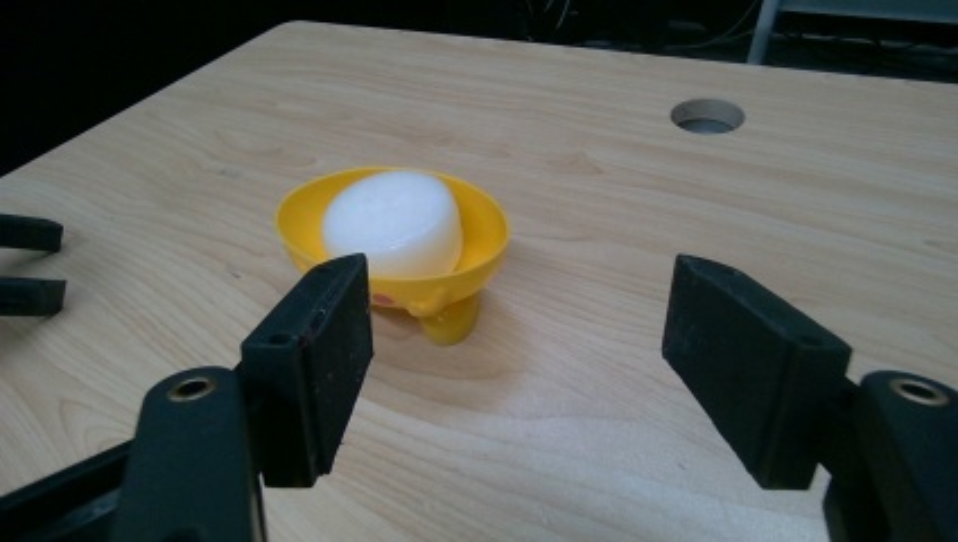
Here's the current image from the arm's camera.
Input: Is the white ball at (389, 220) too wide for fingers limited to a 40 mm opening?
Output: Yes
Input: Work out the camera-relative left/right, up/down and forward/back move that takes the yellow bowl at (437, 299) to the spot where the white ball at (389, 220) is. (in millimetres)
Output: Left by 22 mm, then up by 35 mm, then forward by 7 mm
